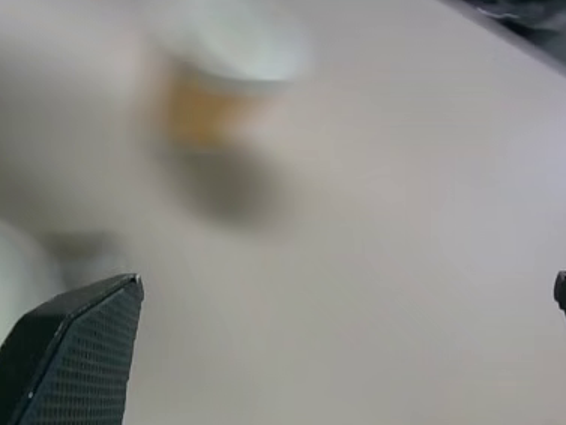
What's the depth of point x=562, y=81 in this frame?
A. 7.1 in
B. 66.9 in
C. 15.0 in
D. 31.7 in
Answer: D.
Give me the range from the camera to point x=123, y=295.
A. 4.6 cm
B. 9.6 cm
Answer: B.
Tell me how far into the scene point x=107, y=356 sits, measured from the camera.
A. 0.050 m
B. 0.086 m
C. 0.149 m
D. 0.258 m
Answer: B.
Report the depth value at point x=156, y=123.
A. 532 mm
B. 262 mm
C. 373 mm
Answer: C.
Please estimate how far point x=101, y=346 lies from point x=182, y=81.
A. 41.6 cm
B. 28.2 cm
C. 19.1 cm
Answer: B.
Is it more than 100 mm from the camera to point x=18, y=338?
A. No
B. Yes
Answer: A.
